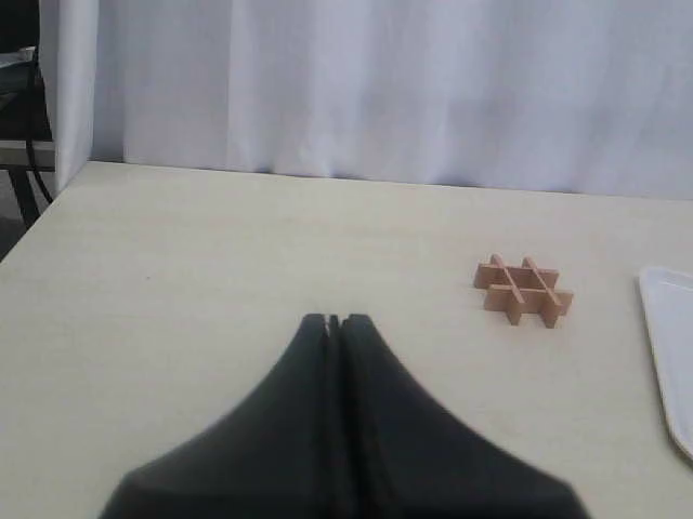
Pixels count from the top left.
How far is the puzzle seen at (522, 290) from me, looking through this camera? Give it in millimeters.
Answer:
Approx. 473 millimetres.
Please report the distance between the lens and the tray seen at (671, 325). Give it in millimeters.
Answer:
Approx. 483 millimetres.
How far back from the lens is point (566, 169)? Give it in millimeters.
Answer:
Approx. 690 millimetres.
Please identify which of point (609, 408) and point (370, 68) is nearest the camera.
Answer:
Point (609, 408).
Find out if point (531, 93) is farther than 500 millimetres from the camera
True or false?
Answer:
True.
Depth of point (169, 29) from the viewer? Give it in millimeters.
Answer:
Approx. 558 millimetres.
